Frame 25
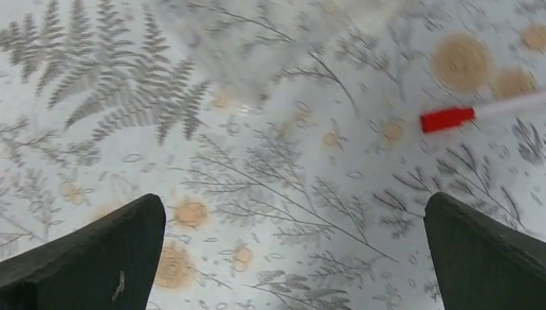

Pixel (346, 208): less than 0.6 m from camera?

yes

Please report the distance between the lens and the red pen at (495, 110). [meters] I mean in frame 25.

~0.300 m

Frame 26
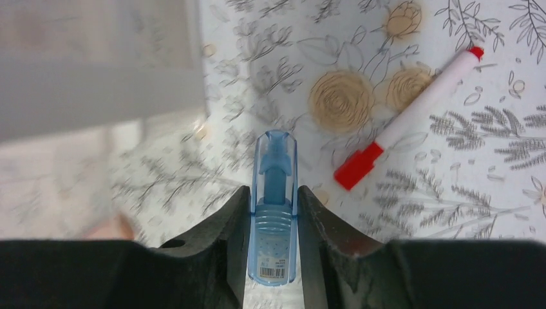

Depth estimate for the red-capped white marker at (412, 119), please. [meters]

~0.162 m

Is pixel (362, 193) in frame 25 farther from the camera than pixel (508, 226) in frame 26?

yes

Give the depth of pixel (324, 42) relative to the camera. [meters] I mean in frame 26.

~0.165 m

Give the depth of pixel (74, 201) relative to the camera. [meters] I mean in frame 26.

~0.226 m

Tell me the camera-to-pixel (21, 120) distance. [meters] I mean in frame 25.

~0.322 m

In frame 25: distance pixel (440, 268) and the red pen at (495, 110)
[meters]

~0.203 m

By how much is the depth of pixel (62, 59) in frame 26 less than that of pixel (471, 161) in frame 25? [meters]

0.108 m

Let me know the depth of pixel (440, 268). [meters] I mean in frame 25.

~0.134 m

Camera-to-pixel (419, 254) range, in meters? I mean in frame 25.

~0.305 m

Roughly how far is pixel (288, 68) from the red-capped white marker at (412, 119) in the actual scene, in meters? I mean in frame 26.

~0.080 m

